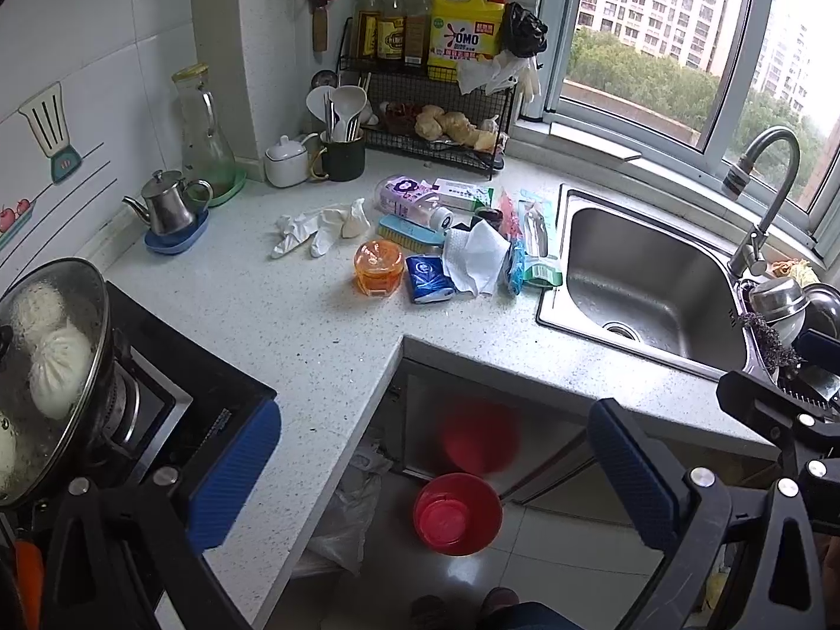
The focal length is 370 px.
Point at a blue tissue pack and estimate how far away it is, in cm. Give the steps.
Position in the image: (429, 280)
Edge pixels: (407, 281), (446, 275)
Span in the image = √((446 - 407)² + (281 - 275)²) = 39 px
Physical span ≈ 5.4 cm
Depth = focal length · physical span / span in the image = 370 · 5.4 / 39 = 51.2 cm
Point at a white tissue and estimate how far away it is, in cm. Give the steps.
Position in the image: (476, 254)
Edge pixels: (460, 291), (484, 220)
Span in the image = √((484 - 460)² + (291 - 220)²) = 75 px
Physical span ≈ 10.3 cm
Depth = focal length · physical span / span in the image = 370 · 10.3 / 75 = 50.8 cm
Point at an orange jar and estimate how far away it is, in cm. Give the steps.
Position in the image: (375, 268)
Edge pixels: (378, 236), (378, 297)
Span in the image = 297 - 236 = 61 px
Physical span ≈ 8.0 cm
Depth = focal length · physical span / span in the image = 370 · 8.0 / 61 = 48.5 cm
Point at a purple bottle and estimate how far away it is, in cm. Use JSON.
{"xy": [408, 197], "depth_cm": 56.3}
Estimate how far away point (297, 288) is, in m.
0.484
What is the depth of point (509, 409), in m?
0.522
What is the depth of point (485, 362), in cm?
43.1
